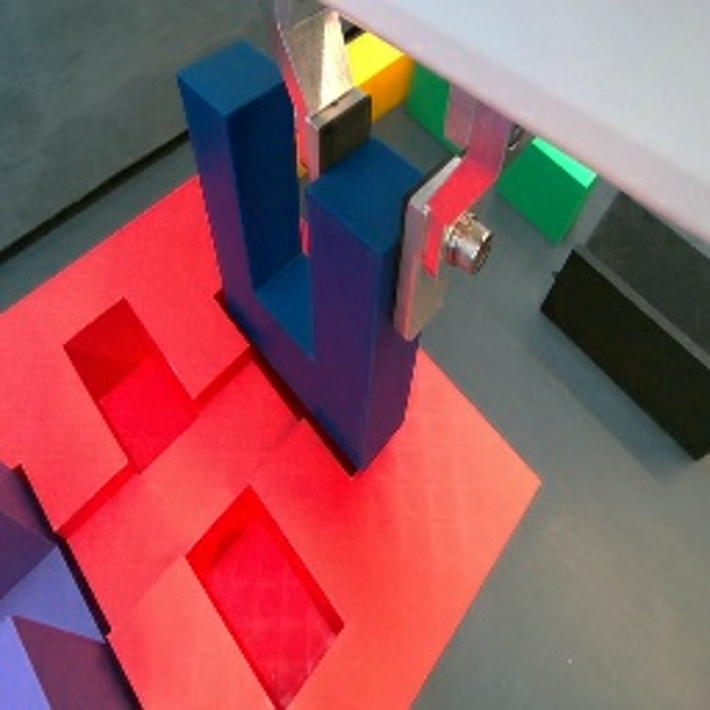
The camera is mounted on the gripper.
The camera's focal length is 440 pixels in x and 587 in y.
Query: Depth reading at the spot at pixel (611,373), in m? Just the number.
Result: 0.288
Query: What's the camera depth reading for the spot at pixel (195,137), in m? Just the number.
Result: 0.176
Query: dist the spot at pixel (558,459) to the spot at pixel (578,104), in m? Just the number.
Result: 0.238
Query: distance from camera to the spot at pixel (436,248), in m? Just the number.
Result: 0.115
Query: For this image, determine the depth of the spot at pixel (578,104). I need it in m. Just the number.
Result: 0.061
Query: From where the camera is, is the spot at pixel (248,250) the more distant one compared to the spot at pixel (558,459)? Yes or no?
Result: no
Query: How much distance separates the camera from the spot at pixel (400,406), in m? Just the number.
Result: 0.193
